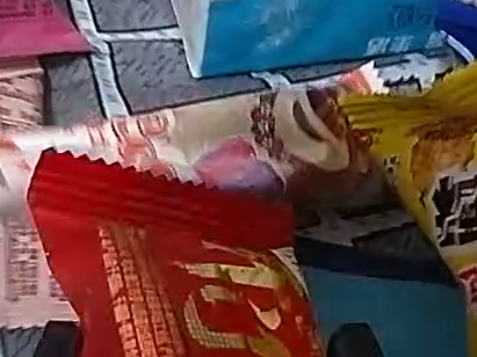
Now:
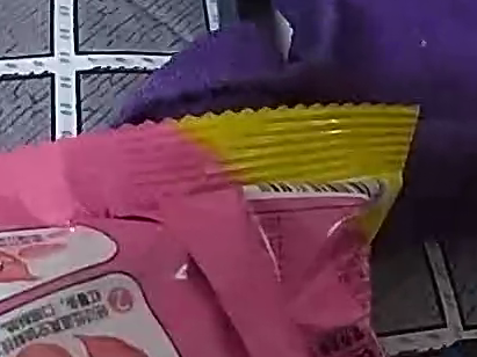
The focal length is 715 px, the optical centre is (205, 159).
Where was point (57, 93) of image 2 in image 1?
out of view
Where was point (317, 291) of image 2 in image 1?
out of view
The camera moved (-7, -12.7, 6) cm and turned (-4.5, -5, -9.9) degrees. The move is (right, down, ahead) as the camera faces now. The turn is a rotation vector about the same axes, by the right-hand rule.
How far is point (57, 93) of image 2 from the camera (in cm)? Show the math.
In image 1: out of view, so can't triangulate
Depth by eye ≈ 17.5 cm
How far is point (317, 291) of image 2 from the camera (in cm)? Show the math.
In image 1: out of view, so can't triangulate
Depth by eye ≈ 10.1 cm
